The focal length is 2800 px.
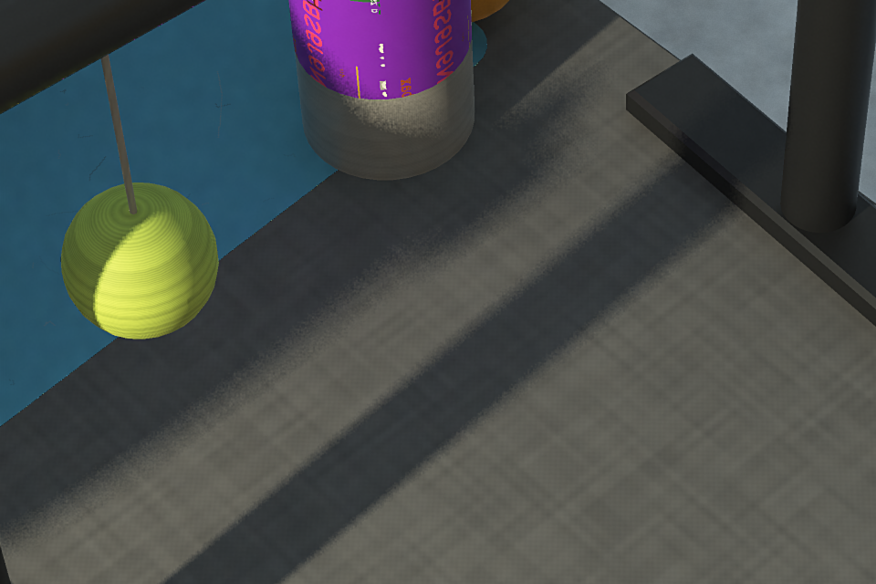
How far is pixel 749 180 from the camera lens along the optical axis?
36.61 inches

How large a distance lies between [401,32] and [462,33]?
3.0cm

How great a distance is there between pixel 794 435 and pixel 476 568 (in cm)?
11.1

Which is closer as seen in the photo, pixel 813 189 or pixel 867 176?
pixel 813 189

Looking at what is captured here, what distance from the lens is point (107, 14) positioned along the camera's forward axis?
0.627 m

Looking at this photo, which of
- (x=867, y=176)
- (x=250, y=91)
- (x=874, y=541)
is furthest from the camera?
(x=867, y=176)

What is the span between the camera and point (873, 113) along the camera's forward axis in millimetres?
2207

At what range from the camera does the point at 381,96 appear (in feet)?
3.017

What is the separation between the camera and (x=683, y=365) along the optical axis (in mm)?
897

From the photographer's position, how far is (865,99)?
87.3 cm

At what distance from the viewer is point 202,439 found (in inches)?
34.87

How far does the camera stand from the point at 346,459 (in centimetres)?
87.8

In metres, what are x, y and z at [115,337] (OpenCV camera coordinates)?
(-0.105, 0.015, 0.913)

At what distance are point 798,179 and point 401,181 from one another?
139 mm

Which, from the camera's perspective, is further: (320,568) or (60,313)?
(60,313)

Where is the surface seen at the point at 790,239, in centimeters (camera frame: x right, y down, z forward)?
(11.6, -1.7, 91.8)

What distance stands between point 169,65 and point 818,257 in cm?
24.3
